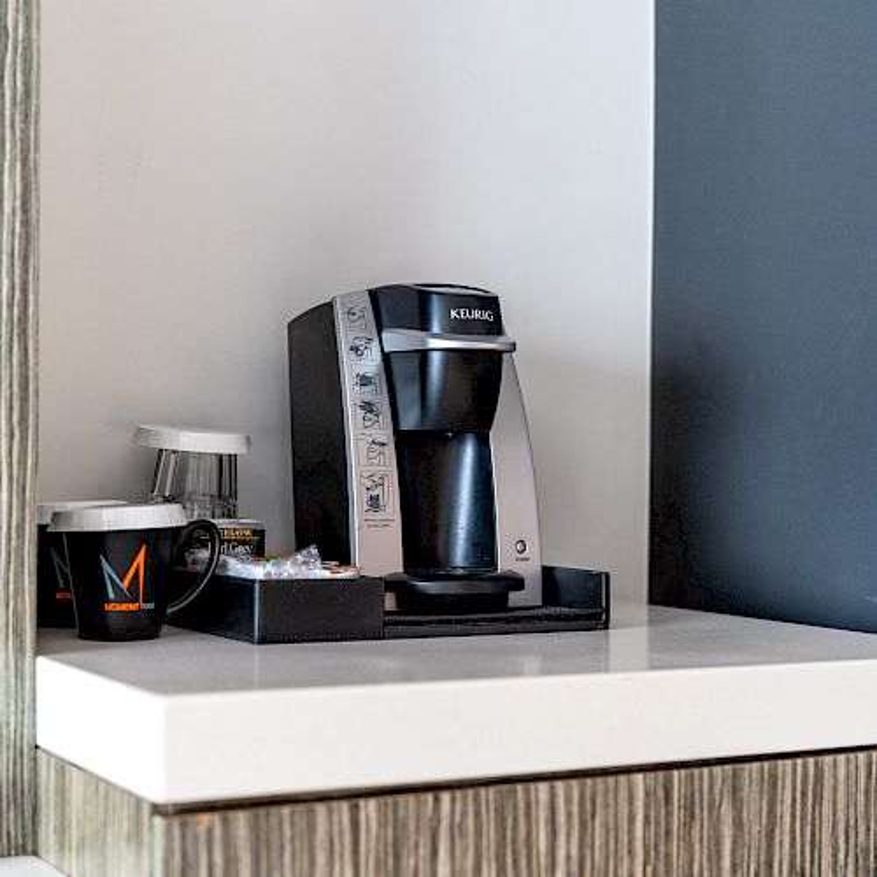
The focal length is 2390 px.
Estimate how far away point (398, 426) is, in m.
1.907
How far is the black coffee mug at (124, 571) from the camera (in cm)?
173.2
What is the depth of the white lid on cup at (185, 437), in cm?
191.6
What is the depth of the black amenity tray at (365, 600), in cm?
176.1
